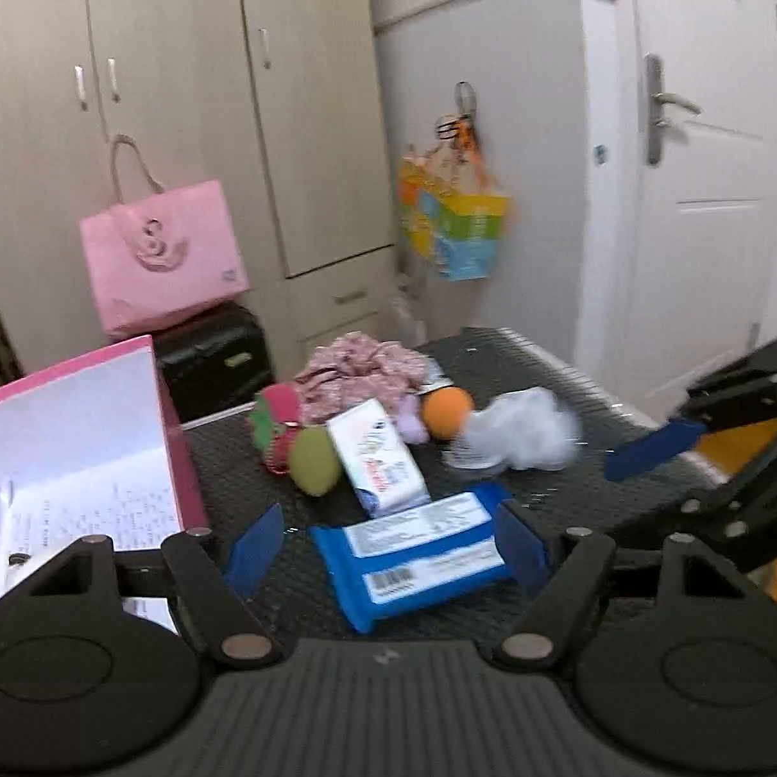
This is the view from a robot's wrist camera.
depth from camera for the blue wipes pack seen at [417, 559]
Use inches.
roughly 10.8 inches
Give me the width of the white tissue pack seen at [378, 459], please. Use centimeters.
roughly 4.6 centimeters
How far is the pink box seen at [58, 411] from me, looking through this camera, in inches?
roughly 13.4 inches
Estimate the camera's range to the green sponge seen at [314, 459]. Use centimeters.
roughly 34.1 centimeters
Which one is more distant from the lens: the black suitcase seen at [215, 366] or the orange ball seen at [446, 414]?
the black suitcase
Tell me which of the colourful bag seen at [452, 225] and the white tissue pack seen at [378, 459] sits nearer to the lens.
the white tissue pack
